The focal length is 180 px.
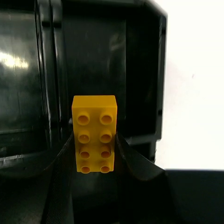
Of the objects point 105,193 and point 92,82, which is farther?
point 105,193

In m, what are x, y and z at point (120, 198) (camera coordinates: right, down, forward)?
(0.005, 0.046, 0.098)

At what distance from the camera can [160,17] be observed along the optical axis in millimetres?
197

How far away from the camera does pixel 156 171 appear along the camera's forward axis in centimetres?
7.4

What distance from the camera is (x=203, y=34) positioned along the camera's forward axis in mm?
318

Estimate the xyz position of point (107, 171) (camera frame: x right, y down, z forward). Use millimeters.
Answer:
(-4, 49, 149)

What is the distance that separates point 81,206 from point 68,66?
0.735 feet

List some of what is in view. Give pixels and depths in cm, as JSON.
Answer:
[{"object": "yellow brick", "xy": [94, 134], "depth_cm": 13.3}]

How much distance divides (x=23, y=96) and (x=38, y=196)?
0.632ft

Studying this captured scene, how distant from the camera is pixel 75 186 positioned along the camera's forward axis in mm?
285

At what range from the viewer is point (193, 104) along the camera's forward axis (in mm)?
345

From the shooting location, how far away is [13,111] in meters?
0.225

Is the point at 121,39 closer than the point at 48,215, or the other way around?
the point at 48,215

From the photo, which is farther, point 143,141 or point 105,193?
point 105,193

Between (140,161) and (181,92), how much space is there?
270 mm

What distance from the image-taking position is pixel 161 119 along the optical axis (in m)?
0.218

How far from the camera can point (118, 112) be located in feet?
0.890

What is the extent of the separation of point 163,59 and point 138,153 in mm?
140
